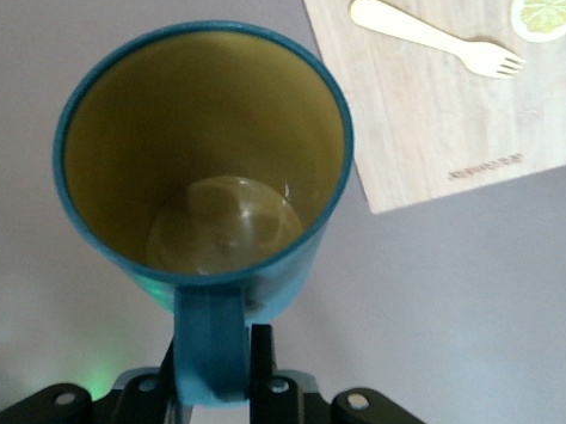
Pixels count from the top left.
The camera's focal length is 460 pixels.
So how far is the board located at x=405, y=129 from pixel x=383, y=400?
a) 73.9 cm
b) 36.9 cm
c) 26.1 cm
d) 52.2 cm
b)
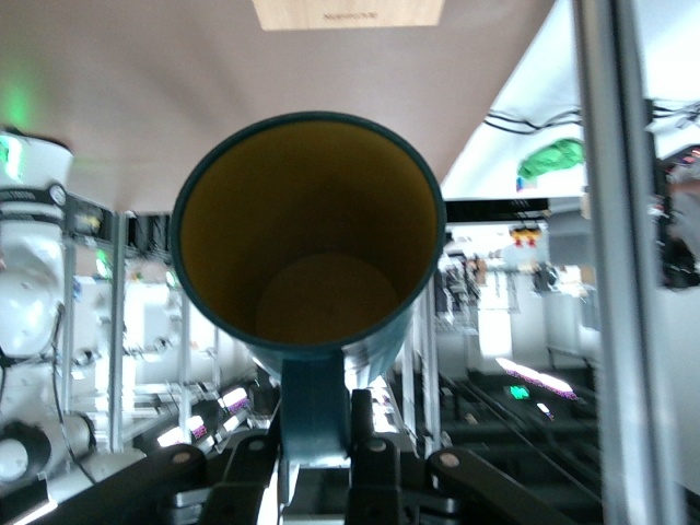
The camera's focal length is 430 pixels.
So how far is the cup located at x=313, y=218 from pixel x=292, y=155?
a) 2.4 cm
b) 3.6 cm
b)
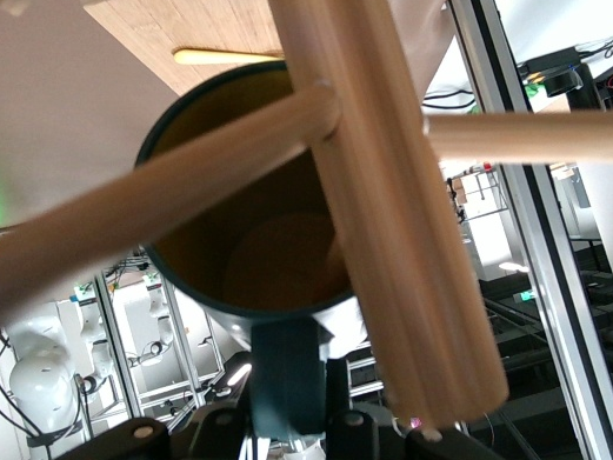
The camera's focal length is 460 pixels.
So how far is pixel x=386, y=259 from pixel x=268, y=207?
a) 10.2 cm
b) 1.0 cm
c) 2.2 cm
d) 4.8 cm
a)
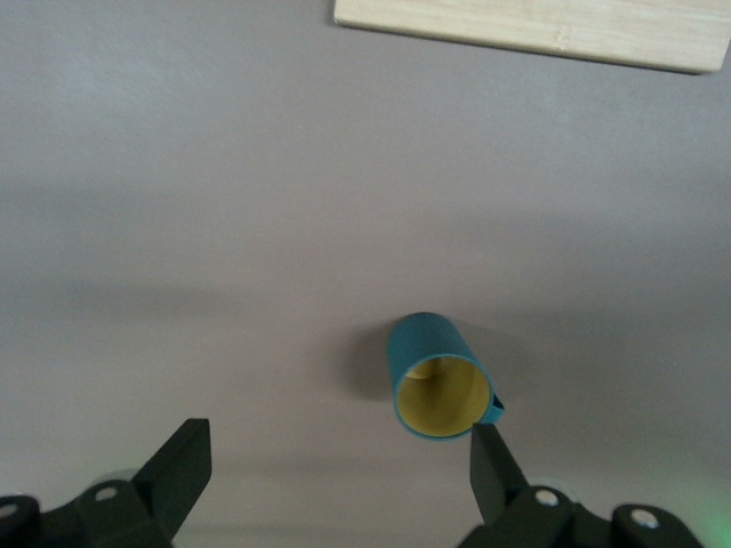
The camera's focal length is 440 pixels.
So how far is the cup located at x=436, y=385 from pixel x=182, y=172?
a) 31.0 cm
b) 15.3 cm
a)
